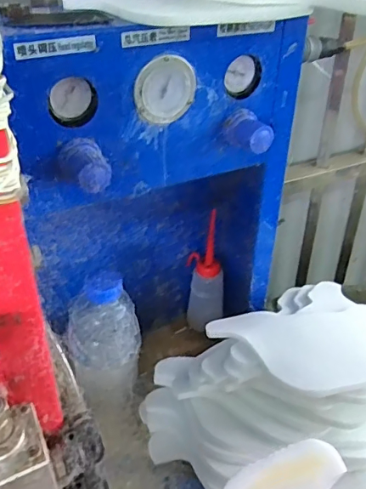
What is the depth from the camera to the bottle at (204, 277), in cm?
66.9
